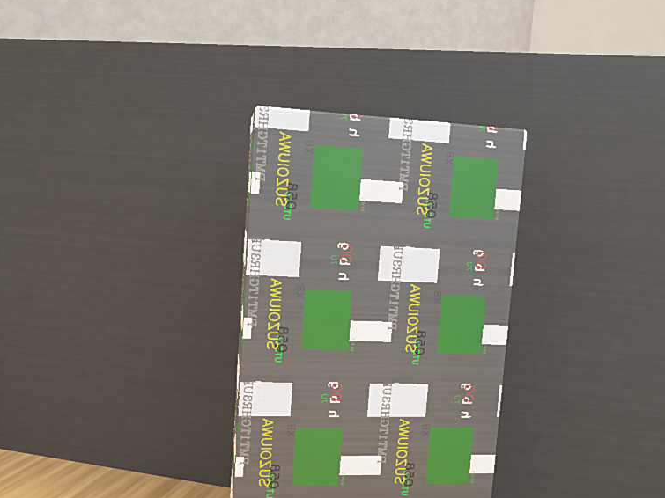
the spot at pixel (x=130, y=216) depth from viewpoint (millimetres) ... 318
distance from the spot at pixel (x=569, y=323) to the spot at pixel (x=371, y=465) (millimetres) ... 113
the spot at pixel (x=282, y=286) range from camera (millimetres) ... 217
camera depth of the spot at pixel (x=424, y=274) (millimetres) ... 225
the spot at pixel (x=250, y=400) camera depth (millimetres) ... 220
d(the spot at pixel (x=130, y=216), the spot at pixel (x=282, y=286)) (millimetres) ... 135
